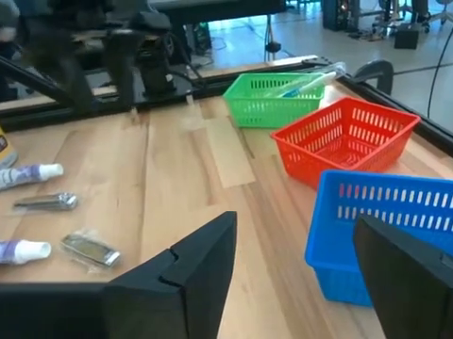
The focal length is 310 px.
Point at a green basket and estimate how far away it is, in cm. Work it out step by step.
Pixel: (258, 111)
Edges: (226, 100), (320, 100)
Size in the image = 320 - 226 = 94 px
Physical size ~ 14.5 cm
Depth = focal length * physical size / size in the image = 310 * 14.5 / 94 = 47.8 cm
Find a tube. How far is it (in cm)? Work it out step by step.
Pixel: (14, 252)
Edges: (10, 240), (13, 264)
Size in the image = sqrt((13 - 10)**2 + (264 - 240)**2) = 24 px
Physical size ~ 2.3 cm
Depth = focal length * physical size / size in the image = 310 * 2.3 / 24 = 29.7 cm
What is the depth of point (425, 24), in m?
3.82
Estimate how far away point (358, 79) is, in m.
0.58
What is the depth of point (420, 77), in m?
2.89
